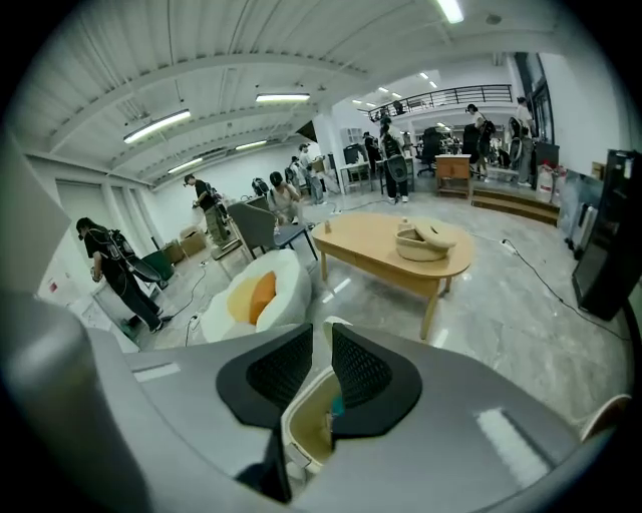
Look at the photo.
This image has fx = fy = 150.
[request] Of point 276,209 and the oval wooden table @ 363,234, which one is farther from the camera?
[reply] Point 276,209
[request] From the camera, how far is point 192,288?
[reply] 1.75 m
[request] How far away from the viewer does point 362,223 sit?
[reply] 0.98 m
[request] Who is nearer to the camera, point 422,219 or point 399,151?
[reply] Point 422,219
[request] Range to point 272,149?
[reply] 4.78 m
